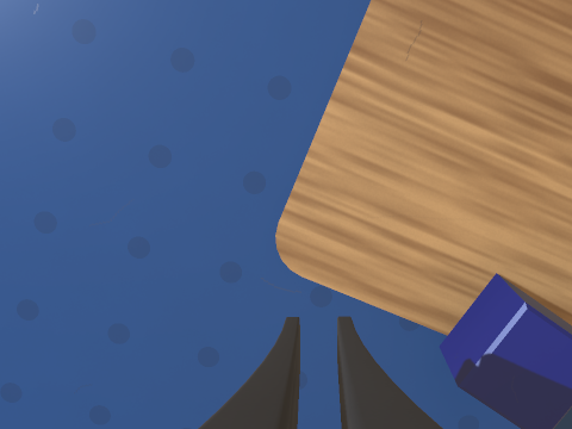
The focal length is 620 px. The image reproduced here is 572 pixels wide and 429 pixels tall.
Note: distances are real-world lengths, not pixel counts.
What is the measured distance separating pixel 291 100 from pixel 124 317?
11.1 centimetres

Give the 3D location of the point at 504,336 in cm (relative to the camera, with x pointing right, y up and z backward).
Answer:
(7.5, -4.2, -20.9)

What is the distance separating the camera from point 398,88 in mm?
232

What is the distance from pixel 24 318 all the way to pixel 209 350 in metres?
0.076

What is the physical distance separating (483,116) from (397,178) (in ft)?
0.132

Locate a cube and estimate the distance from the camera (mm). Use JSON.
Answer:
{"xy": [520, 358], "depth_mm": 210}

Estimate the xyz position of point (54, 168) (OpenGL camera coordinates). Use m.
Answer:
(-0.090, 0.018, -0.246)

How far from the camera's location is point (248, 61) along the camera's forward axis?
234 mm

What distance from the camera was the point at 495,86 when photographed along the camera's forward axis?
23.0 cm

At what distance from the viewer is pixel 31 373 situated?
26.4cm

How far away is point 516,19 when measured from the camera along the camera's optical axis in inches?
8.86

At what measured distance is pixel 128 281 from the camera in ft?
0.832

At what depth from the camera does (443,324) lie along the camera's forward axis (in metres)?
0.249

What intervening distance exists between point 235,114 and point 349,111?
0.144 feet

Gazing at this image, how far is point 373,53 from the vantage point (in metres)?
0.230
